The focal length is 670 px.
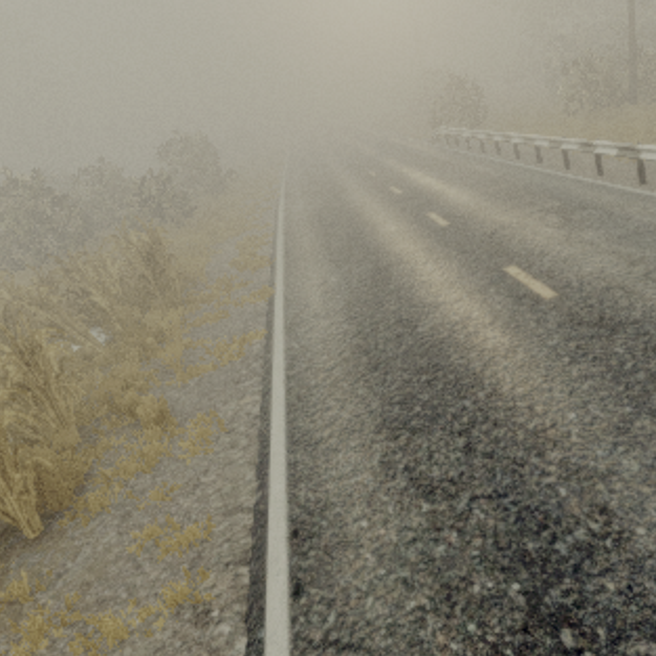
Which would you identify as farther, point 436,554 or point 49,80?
point 49,80

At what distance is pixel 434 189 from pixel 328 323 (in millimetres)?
9515

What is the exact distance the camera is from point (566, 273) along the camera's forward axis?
8881 mm

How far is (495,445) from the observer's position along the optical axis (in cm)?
553

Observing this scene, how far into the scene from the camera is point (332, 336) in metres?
9.56

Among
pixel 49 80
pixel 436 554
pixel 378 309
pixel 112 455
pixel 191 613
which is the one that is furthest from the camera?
pixel 49 80

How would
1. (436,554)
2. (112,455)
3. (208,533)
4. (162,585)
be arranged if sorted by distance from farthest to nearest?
(112,455)
(208,533)
(162,585)
(436,554)

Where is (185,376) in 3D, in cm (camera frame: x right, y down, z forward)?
(-203, 72, 1030)

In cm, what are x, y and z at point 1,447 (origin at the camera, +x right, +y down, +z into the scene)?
(-309, 116, 697)

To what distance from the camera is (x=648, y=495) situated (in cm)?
431

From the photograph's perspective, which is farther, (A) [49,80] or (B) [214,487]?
(A) [49,80]

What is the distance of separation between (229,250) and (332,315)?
1016cm

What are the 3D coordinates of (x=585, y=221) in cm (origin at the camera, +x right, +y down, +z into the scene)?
(452, -186, 1117)

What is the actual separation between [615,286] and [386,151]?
85.1 feet

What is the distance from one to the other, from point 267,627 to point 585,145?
1393 centimetres

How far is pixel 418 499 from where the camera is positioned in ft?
17.1

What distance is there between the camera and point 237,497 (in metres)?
6.57

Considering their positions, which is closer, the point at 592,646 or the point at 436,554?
the point at 592,646

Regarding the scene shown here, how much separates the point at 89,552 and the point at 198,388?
351 centimetres

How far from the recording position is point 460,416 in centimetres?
620

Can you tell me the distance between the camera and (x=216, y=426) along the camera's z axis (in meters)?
8.38

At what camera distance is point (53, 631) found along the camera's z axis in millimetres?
5464
